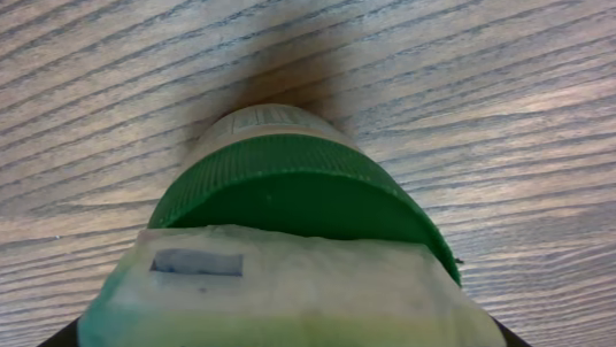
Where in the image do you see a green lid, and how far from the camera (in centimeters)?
[297, 194], 6.7 centimeters

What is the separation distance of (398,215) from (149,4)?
11.3 centimetres

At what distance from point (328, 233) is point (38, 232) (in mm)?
151

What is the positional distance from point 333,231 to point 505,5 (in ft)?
0.367

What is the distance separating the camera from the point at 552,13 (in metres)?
0.133

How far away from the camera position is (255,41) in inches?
5.21

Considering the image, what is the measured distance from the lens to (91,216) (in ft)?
0.508

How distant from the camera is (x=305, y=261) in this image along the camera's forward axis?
63 mm

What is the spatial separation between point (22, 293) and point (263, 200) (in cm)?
17.1

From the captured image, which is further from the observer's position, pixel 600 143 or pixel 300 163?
pixel 600 143

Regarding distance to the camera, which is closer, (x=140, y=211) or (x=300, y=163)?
(x=300, y=163)

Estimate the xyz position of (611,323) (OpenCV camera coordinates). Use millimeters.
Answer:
(142, 70, 184)

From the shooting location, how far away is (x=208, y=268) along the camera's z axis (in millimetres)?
59

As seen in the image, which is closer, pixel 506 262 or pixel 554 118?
pixel 554 118

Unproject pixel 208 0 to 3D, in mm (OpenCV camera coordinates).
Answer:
(-35, -60, 127)

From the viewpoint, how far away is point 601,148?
152 mm

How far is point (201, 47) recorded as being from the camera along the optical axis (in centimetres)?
13.2

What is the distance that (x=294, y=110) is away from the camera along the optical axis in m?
0.132
